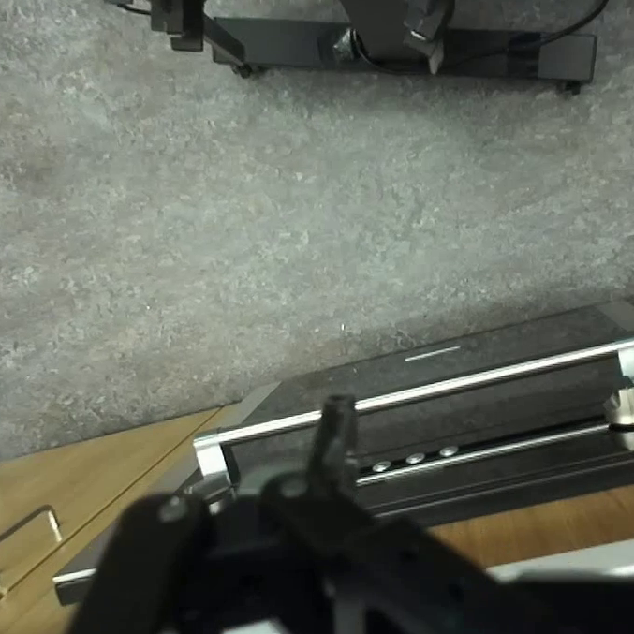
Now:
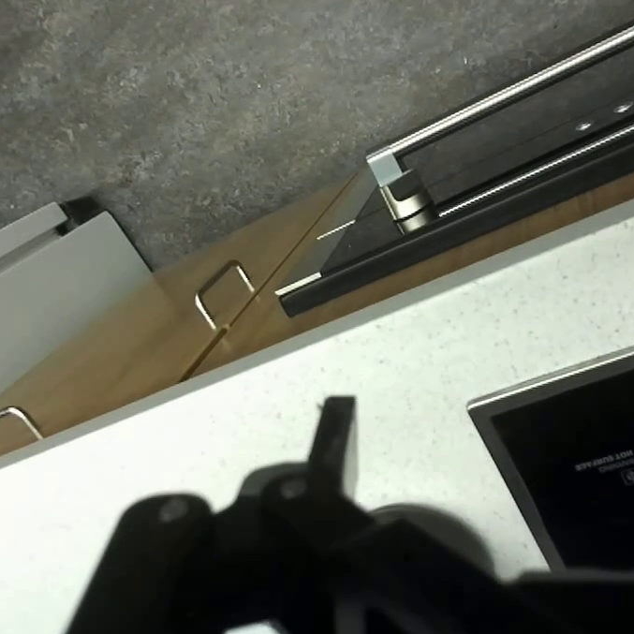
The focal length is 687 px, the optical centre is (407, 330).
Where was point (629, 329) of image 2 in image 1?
out of view
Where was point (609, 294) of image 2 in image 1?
out of view
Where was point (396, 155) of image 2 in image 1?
[223, 445]
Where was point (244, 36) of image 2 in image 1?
[145, 263]
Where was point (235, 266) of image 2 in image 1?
[46, 512]
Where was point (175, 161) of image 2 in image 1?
[47, 358]
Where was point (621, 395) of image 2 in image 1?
out of view
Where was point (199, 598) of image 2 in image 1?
on the gripper
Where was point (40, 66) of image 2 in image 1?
out of view
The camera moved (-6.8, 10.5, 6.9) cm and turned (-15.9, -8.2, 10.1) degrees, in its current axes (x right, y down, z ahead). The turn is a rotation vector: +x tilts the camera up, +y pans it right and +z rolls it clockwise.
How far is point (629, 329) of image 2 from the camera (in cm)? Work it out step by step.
Match in image 1: out of view, so can't triangulate
Depth by eye ~ 37.0 cm
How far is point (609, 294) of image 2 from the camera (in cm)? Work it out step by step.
Match in image 1: out of view, so can't triangulate
Depth by eye ~ 36.3 cm
